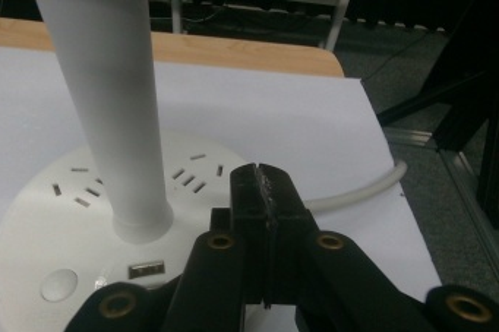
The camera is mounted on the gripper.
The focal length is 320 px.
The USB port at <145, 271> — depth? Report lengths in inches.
4.7 inches.
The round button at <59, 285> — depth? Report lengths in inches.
4.5 inches.
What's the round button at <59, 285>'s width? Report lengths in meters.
0.012 meters.
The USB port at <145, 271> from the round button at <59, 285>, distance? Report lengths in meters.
0.030 meters.
